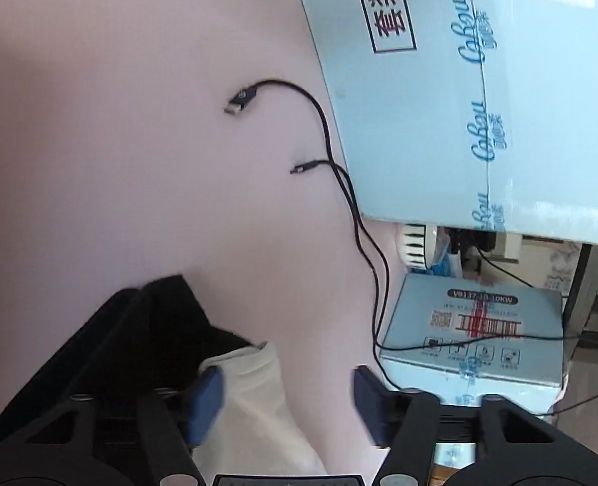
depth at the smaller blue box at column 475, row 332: 500 mm
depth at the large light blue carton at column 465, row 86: 262 mm
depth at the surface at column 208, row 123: 185 mm
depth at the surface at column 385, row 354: 522 mm
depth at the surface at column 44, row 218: 113 mm
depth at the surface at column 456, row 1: 219 mm
